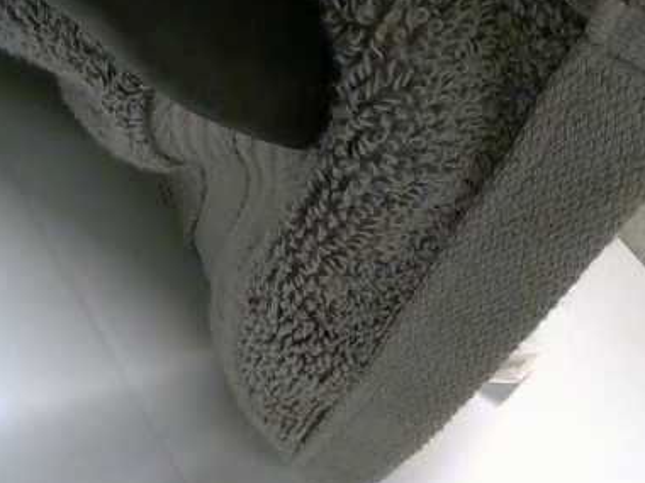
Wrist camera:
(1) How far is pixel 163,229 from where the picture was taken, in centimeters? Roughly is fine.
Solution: 27 cm.
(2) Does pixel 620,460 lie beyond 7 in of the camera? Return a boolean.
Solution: True
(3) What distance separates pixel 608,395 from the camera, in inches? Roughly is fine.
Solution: 16 in.
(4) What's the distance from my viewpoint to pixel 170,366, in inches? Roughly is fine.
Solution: 9 in.
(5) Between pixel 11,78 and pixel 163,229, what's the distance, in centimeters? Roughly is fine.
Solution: 9 cm.
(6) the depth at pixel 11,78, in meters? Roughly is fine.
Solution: 0.28 m.
